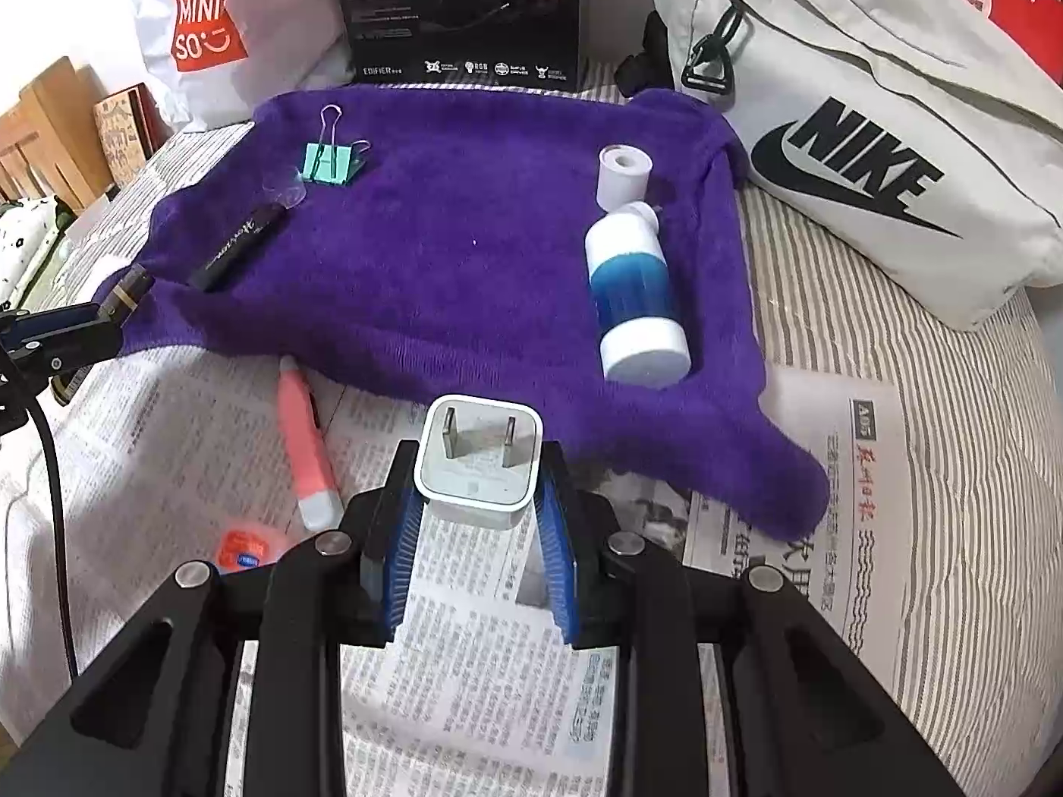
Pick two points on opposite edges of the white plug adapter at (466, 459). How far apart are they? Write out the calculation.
True size: about 2.8 cm
Edge pixels: (417, 451), (537, 471)
Apparent size = sqrt((537 - 417)^2 + (471 - 451)^2) = 122 px
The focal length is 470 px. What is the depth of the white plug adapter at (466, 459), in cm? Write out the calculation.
Depth = focal length * true size / apparent size = 470 * 2.8 / 122 = 10.8 cm
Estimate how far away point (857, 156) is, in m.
0.183
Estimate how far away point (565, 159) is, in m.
0.284
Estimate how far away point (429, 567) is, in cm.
16.1
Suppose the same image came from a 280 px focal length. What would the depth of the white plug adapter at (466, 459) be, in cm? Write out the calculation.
Depth = focal length * true size / apparent size = 280 * 2.8 / 122 = 6.4 cm
